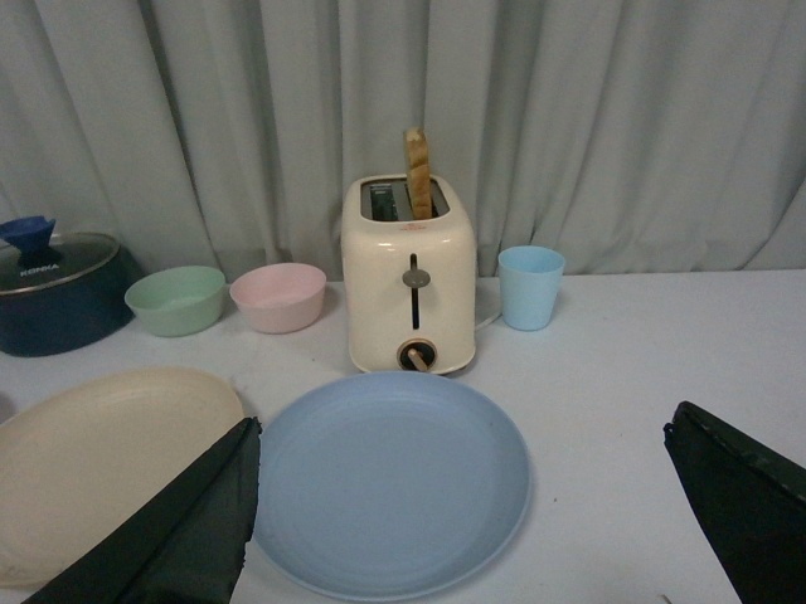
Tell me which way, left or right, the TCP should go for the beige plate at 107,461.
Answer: Left
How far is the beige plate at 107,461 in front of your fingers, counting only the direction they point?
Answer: Roughly 9.0 inches
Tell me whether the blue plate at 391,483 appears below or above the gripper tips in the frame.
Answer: Below
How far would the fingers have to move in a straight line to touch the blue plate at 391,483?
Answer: Roughly 12.8 inches
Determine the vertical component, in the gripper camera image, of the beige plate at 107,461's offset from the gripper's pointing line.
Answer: 10.2 inches down
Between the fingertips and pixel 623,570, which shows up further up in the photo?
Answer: The fingertips
